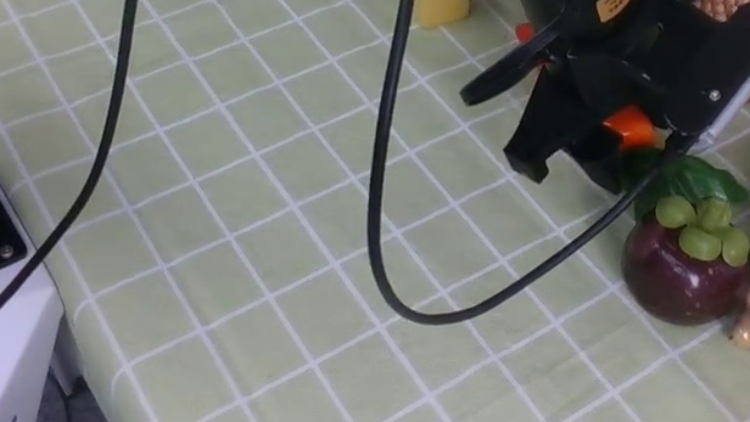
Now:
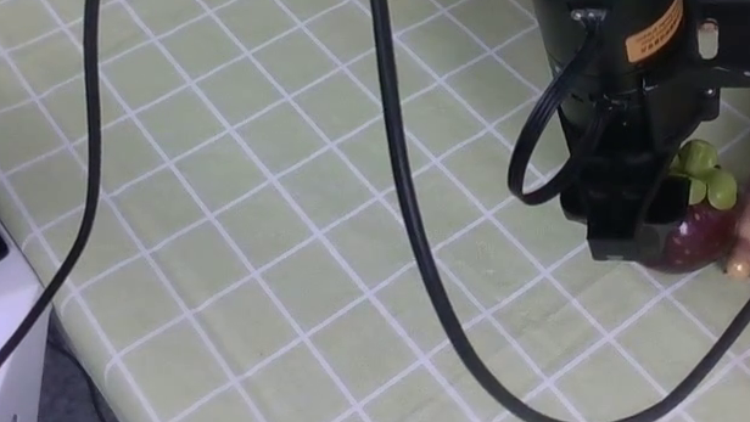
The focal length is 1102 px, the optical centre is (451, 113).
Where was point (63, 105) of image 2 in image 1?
[94, 115]
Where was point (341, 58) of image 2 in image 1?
[368, 96]
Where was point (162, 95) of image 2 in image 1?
[191, 115]
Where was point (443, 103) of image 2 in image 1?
[465, 149]
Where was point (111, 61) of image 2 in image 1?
[143, 77]
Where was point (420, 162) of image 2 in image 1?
[439, 204]
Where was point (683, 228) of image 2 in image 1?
[694, 279]
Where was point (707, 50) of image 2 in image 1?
moved
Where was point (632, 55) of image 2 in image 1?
moved
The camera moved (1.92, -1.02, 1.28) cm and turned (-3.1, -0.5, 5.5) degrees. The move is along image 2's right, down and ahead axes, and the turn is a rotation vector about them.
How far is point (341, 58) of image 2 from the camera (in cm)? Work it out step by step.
In image 1: (368, 96)
Lens distortion: small
With the camera's turn undone = (368, 96) rotated by (3.1, 0.5, -5.5) degrees = (373, 44)
Parallax in x = 373 - 341 = 32 px
Pixels from centre = 373 - 451 = -78 px
Depth = (focal length * move right - pixels from centre * move ahead) / parallax = (1102 * 1.92 - (-78) * 1.28) / 32 = (2115.84 - (-99.84)) / 32 = 2215.68 / 32 = 69.2 cm
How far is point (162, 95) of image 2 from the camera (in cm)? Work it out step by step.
In image 1: (191, 115)
Lens distortion: small
With the camera's turn undone = (191, 115) rotated by (3.1, 0.5, -5.5) degrees = (199, 80)
Parallax in x = 199 - 162 = 37 px
Pixels from centre = 199 - 451 = -252 px
Depth = (focal length * move right - pixels from centre * move ahead) / parallax = (1102 * 1.92 - (-252) * 1.28) / 37 = (2115.84 - (-322.56)) / 37 = 2438.4 / 37 = 65.9 cm
